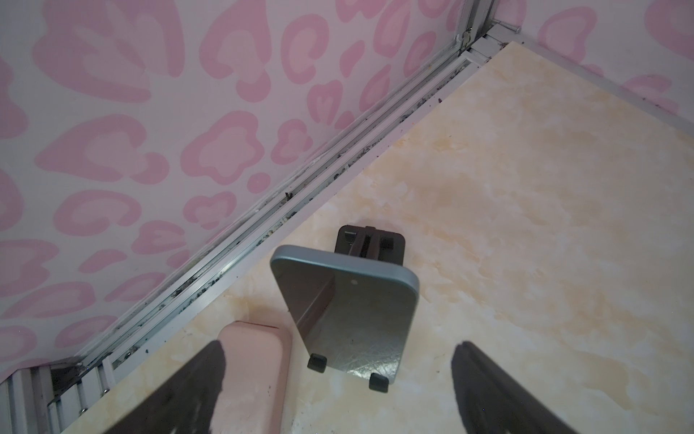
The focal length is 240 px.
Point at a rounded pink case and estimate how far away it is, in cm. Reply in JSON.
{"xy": [255, 360], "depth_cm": 21.3}
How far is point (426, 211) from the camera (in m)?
0.26
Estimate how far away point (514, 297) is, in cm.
21.6
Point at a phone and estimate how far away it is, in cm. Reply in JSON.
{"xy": [349, 311], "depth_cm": 12.8}
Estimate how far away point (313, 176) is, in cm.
34.8
